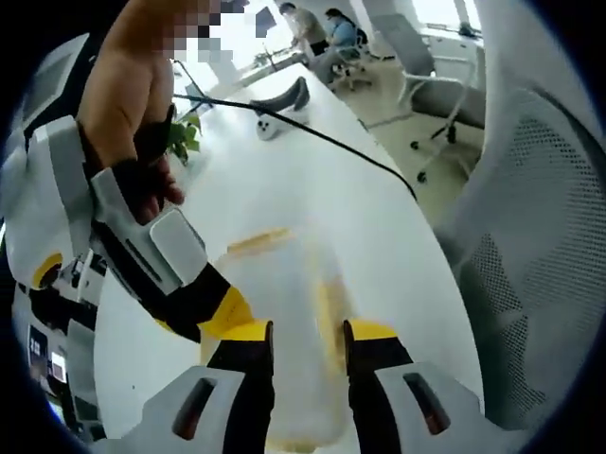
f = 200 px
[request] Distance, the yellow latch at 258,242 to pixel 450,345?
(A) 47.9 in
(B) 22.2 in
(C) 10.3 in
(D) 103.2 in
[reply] (C) 10.3 in
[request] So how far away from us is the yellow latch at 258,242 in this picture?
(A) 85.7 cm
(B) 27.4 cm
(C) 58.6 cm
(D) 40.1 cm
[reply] (B) 27.4 cm
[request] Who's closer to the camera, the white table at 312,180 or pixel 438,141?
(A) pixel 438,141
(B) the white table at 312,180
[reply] (B) the white table at 312,180
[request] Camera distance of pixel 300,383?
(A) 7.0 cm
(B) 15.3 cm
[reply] (B) 15.3 cm
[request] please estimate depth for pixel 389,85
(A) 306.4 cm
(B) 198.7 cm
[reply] (B) 198.7 cm
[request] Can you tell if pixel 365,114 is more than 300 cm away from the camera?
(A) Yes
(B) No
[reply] (B) No
